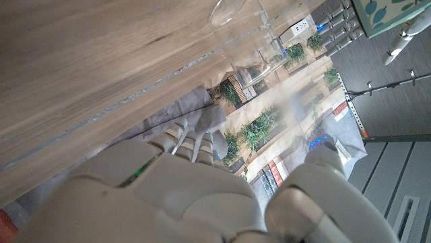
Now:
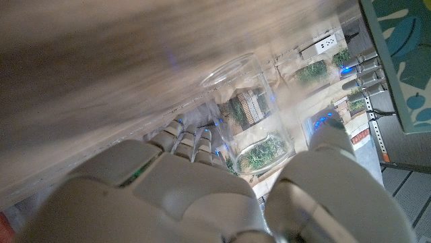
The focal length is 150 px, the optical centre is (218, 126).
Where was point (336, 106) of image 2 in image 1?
[316, 83]
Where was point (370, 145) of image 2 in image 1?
[349, 115]
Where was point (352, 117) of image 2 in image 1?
[331, 92]
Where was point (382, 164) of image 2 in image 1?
[362, 140]
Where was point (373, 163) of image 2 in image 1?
[354, 131]
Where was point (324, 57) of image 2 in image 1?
[300, 41]
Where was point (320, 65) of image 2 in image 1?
[297, 47]
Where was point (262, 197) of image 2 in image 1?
[263, 170]
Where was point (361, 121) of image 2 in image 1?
[339, 95]
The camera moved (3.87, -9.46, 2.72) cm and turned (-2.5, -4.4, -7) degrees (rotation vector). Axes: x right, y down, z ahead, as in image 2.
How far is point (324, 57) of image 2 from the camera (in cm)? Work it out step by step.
In image 1: (300, 41)
Lens distortion: small, but non-square pixels can throw off triangulation
Estimated depth ≈ 76.7 cm
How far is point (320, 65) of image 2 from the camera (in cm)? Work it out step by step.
In image 1: (297, 47)
Lens distortion: small, but non-square pixels can throw off triangulation
Estimated depth ≈ 75.5 cm
